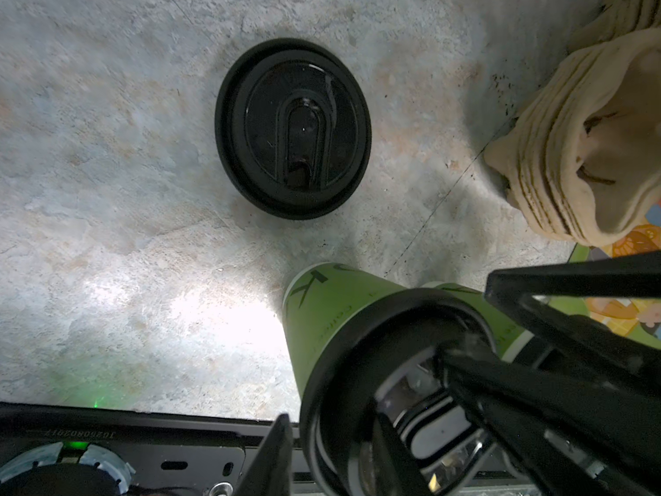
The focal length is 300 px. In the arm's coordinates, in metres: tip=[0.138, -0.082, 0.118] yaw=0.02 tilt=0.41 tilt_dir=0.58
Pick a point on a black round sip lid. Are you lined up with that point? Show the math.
Black round sip lid: pixel (291, 114)
Spot straight below the gripper: (319, 409)
Error right in the picture ~ 0.012 m (measured parallel to the ground, though from here the point appears left of the landing spot)
Error up in the picture ~ 0.103 m
Picture right, in the arm's axes = (cos(yaw), sin(yaw)) = (cos(0.02), sin(0.02)) = (1.000, 0.020)
Picture up, in the arm's axes = (-sin(yaw), cos(yaw)) = (-0.020, 1.000)
Move = error right * picture right + error up * picture up = 0.012 * (1.000, 0.020) + 0.103 * (-0.020, 1.000) = (0.010, 0.103) m
Goal = tip + move = (0.138, -0.082) + (0.010, 0.103) = (0.148, 0.021) m
Distance to move = sqrt(0.010**2 + 0.103**2) = 0.103 m
Lined up (within 0.02 m)? 0.103 >= 0.02, so no
